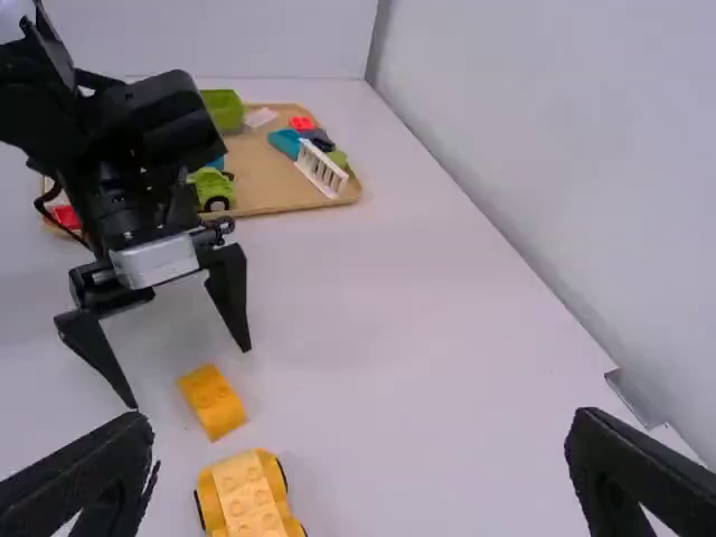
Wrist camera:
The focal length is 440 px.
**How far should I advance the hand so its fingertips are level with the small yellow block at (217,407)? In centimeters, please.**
About 18.9 cm

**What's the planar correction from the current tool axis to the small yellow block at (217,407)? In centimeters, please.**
Left by 11.2 cm, down by 16.9 cm

